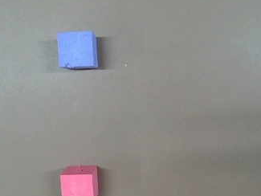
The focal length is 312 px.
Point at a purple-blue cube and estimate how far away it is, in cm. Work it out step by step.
Location: (77, 50)
Opposite edges: (58, 50), (96, 50)
Size in the image = 96 - 58 = 38 px
Physical size ≈ 6.5 cm
Distance = focal length × physical size / size in the image = 312 × 6.5 / 38 = 53.4 cm
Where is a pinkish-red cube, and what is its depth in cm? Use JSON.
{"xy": [79, 185], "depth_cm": 57.5}
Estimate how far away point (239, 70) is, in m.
0.597
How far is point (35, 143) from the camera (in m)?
0.623
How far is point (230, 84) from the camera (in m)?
0.601
